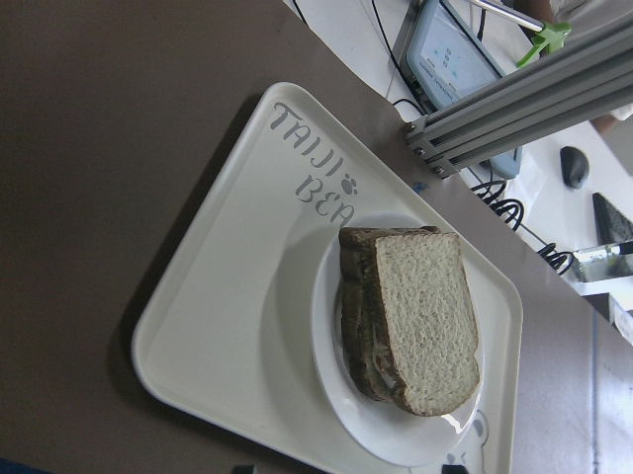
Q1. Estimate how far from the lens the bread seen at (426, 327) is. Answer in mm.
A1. Around 345 millimetres.

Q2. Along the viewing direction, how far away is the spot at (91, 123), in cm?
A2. Looks like 28.2 centimetres.

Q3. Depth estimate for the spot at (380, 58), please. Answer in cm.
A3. The camera is 67.1 centimetres from the spot at (380, 58).

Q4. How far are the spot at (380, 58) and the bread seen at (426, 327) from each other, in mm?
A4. About 464 millimetres.

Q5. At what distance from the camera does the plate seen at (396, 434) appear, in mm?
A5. Its depth is about 368 millimetres.

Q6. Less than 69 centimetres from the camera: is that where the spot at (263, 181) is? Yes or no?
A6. Yes

